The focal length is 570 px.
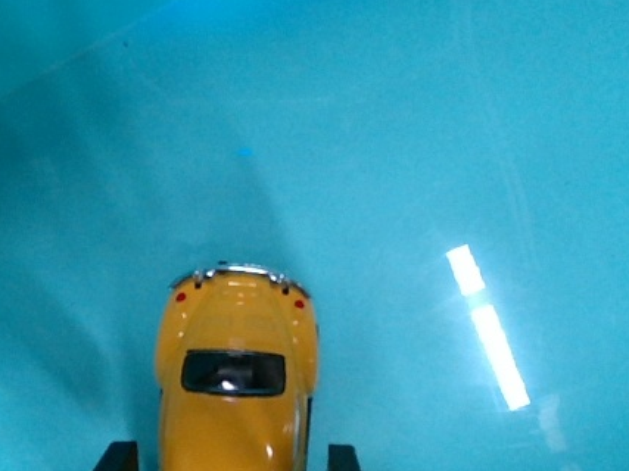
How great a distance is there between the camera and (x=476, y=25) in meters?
0.16

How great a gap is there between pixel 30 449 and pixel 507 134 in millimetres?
177

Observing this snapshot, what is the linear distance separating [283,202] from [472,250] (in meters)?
0.06

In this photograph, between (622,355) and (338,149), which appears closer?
(338,149)

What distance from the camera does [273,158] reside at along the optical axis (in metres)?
0.17

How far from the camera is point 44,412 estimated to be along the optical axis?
6.78 inches

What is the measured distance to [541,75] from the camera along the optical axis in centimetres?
16.8

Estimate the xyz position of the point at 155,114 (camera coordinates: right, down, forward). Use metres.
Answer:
(-0.045, -0.034, 0.159)

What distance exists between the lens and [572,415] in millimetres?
190

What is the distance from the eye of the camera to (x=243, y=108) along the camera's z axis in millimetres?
161

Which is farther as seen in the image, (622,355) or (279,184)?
(622,355)

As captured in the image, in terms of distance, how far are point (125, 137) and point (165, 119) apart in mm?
12

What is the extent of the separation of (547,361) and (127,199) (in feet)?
0.46

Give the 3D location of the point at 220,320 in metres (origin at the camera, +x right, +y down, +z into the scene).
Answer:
(-0.024, 0.022, 0.145)

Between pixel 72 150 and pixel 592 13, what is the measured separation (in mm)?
151

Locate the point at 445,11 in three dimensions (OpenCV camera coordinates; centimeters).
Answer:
(3.6, -6.1, 16.2)

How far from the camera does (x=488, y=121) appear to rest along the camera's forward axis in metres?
0.17

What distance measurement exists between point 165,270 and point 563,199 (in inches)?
4.74

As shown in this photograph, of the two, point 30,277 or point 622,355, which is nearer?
point 30,277

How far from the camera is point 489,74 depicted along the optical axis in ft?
0.55

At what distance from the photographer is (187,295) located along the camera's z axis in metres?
0.15
